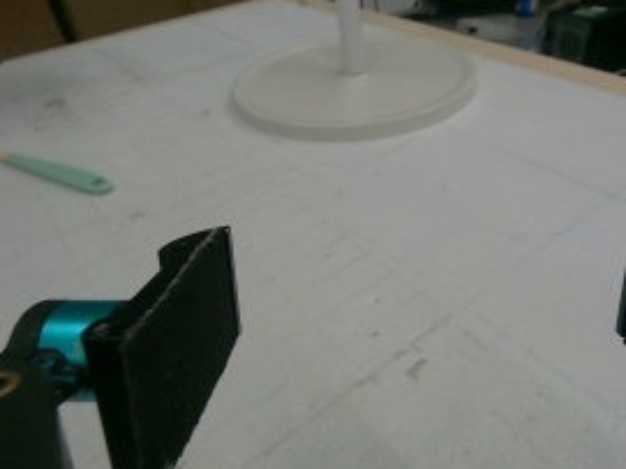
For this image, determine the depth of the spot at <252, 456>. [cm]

18 centimeters

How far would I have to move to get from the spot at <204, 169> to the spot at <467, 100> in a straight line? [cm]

20 centimeters

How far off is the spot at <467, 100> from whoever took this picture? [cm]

38 centimeters

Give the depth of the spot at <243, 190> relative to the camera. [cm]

32 centimeters

